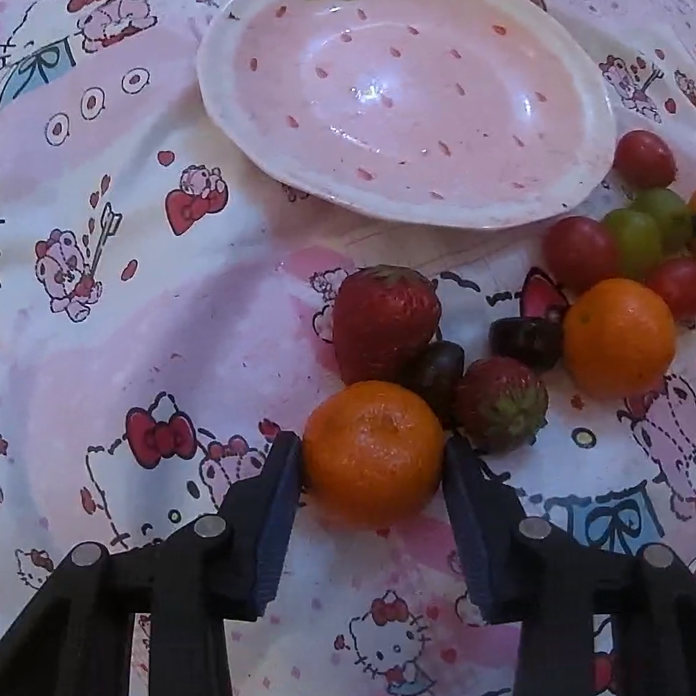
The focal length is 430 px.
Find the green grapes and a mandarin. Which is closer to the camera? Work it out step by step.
Green grapes: at (640, 227), depth ~ 15.2 cm
Mandarin: at (374, 451), depth ~ 10.7 cm
Compare the depths: 10.7 < 15.2
Closer to the camera: mandarin
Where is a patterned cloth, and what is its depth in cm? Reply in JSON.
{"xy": [22, 324], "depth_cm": 13.1}
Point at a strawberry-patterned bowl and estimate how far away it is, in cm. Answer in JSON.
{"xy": [242, 123], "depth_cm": 14.3}
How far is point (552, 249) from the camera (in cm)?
15.4
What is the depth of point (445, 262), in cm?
15.7
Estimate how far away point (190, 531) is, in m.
0.07
